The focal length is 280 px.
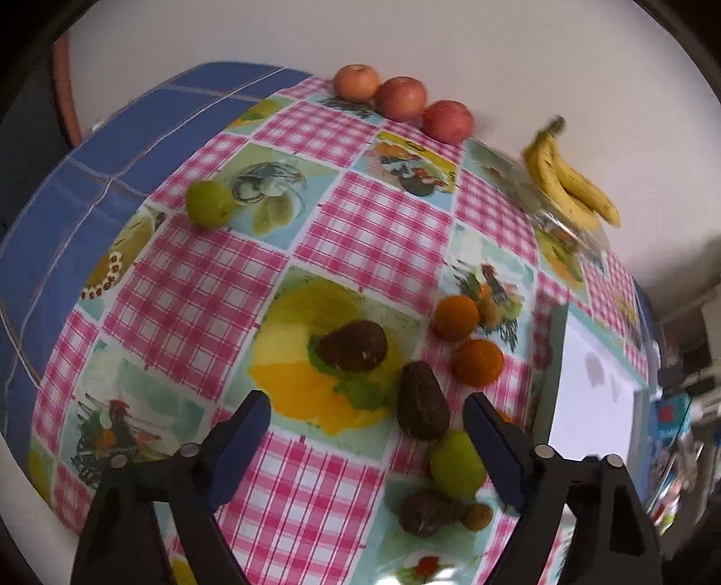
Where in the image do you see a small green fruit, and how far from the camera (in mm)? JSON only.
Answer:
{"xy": [207, 204], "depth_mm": 175}

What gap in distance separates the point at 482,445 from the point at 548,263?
302 mm

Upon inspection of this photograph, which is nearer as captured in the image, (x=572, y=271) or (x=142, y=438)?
(x=142, y=438)

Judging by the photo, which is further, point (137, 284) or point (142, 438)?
point (137, 284)

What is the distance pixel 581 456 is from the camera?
21.2 centimetres

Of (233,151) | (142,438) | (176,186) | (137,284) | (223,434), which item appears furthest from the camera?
(233,151)

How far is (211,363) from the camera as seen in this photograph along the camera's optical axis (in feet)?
0.539

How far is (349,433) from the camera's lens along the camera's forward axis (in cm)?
17.4

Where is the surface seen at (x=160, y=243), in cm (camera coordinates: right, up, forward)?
(-17.2, 6.2, 18.1)

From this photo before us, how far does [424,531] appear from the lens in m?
0.137

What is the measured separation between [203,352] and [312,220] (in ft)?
0.459

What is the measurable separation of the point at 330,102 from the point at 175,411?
0.417 meters

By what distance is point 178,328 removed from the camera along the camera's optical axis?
0.165 metres

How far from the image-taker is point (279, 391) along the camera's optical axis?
0.172 meters

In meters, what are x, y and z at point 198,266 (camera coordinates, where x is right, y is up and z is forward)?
(-0.129, 0.039, 0.185)

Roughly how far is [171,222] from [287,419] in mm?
194

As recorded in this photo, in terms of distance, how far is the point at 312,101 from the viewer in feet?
0.993

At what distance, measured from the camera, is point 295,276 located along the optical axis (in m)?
0.204
